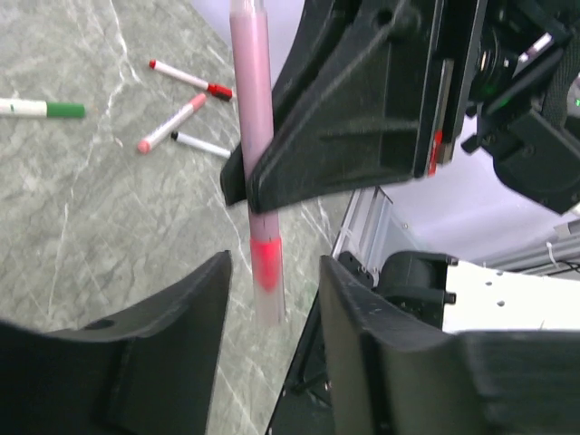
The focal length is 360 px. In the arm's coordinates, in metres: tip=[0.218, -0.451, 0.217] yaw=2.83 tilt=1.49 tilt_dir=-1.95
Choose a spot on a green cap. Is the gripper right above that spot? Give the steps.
Green cap: at (55, 109)
Going straight down, the gripper lands at: (274, 261)
Gap right in the image ≈ -0.108 m
Gap up in the image ≈ 0.176 m
Image right, in the arm's axes = (cos(yaw), sin(yaw)) = (cos(2.83), sin(2.83)) = (-0.952, 0.307)
Image up, in the arm's axes = (-sin(yaw), cos(yaw)) = (-0.307, -0.952)
Move = gap right × image right + gap up × image up = -0.108 × (-0.952, 0.307) + 0.176 × (-0.307, -0.952) = (0.049, -0.201) m
Target = tip + move = (0.218, -0.451) + (0.049, -0.201) = (0.267, -0.652) m
Length of the move = √(0.049² + (-0.201)²) = 0.207 m
Lined up (within 0.02 m)? 0.207 ≥ 0.02, so no
